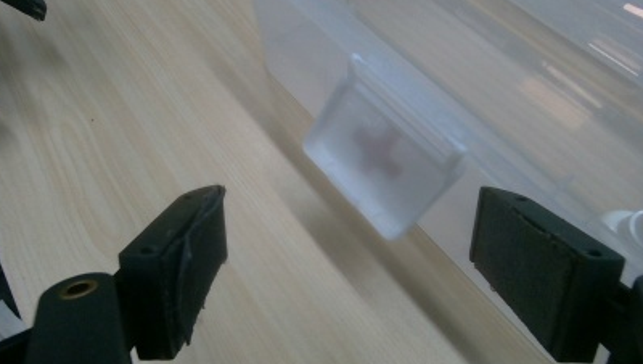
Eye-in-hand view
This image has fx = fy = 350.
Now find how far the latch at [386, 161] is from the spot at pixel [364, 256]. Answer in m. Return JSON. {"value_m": 0.073}
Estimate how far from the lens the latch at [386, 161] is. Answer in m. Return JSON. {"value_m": 0.160}
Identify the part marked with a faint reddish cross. A latch
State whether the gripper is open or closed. The gripper is open.
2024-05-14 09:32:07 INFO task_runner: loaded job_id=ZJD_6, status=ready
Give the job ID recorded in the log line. ZJD_6
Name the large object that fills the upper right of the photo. A clear plastic box
